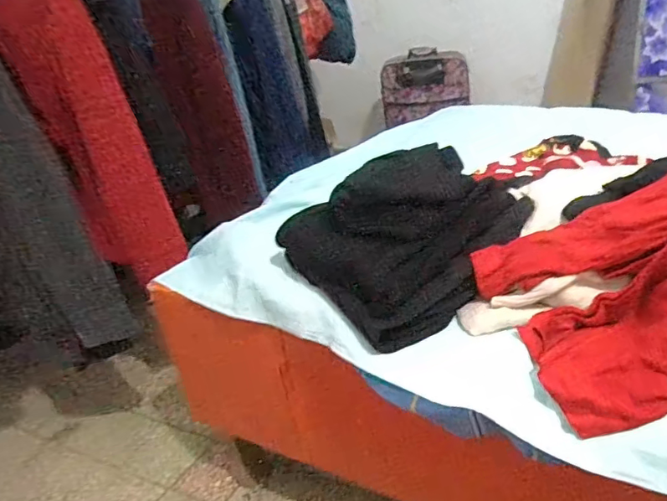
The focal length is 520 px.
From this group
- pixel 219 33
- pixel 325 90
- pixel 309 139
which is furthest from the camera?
pixel 325 90

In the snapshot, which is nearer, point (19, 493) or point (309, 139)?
point (19, 493)

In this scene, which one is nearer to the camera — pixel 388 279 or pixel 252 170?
pixel 388 279

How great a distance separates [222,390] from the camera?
3.464ft

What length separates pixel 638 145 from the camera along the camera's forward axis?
1384mm

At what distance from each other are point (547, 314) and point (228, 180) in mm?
1052

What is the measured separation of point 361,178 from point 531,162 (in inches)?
19.19

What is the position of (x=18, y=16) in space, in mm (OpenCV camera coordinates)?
(-507, -384, 970)

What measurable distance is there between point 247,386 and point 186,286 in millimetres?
260

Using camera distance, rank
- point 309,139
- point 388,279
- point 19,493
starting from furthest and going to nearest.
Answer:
point 309,139 > point 19,493 > point 388,279

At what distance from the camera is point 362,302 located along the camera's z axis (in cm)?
66.1

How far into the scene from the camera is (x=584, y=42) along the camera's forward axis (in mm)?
1960

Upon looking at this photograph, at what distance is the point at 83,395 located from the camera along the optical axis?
1277 millimetres

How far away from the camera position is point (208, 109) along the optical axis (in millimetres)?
1414

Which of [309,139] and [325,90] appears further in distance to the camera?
[325,90]

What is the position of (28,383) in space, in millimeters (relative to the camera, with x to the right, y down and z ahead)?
(-614, 276, 1175)

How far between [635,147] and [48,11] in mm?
1413

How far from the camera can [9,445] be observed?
45.76 inches

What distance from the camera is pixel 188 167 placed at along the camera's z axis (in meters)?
1.363

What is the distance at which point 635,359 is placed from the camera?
489mm

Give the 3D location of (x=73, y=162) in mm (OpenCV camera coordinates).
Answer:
(-484, -165, 1093)

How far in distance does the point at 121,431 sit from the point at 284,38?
1161mm

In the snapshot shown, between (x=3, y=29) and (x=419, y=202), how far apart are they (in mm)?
732
